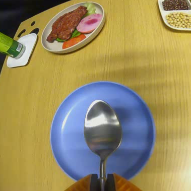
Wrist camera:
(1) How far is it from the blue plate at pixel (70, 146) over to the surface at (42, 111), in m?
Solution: Close to 0.139 metres.
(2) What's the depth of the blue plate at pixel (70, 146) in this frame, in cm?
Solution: 31.9 centimetres or so.
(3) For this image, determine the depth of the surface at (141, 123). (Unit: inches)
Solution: The surface at (141, 123) sits about 10.6 inches away.
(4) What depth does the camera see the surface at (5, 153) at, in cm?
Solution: It's about 43.2 centimetres away.
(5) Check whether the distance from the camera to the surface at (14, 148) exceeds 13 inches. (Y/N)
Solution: Y
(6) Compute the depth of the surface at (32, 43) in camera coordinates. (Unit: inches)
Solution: Around 20.5 inches.
